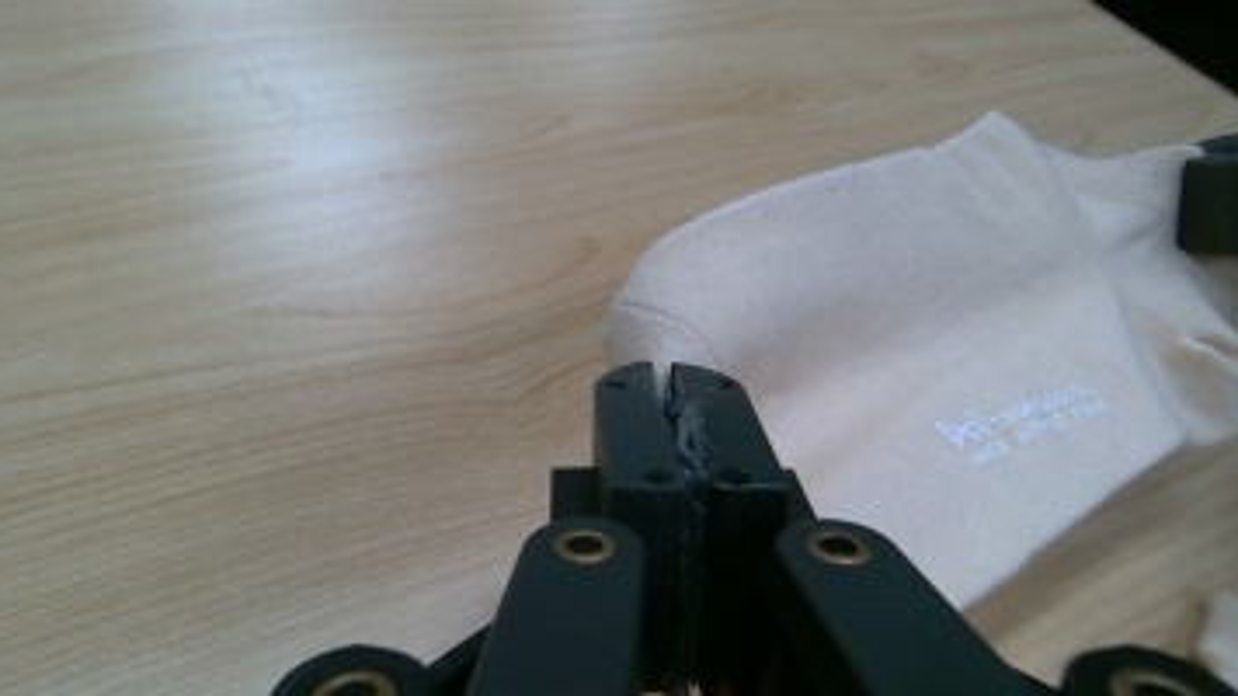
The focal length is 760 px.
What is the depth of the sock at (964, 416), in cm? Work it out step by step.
Physical span: about 7.7 cm
Opposite edges: (869, 162), (1019, 563)
Apparent span = sqrt((1019 - 869)^2 + (563 - 162)^2) = 428 px
Depth = focal length * physical span / apparent span = 760 * 7.7 / 428 = 13.7 cm
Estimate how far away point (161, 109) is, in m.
0.226
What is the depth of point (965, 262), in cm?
14.8
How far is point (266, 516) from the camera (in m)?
0.157
